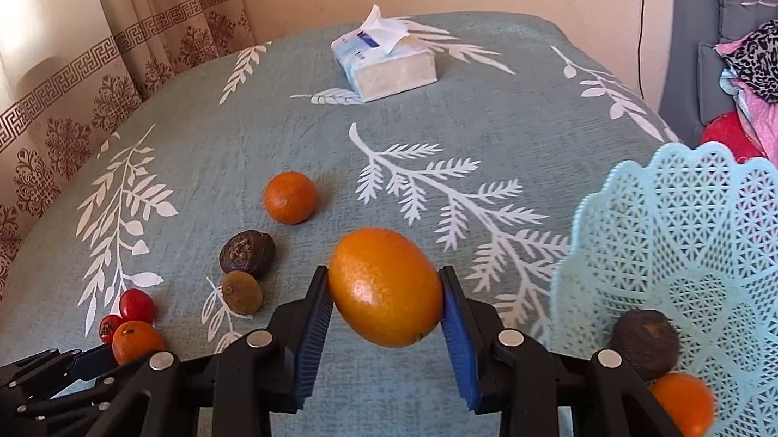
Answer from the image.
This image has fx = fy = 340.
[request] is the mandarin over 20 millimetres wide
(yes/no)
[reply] Yes
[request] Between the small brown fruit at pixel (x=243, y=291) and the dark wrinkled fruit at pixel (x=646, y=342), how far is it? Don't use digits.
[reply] Two hundred nineteen millimetres
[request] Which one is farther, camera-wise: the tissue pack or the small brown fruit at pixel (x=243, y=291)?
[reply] The tissue pack
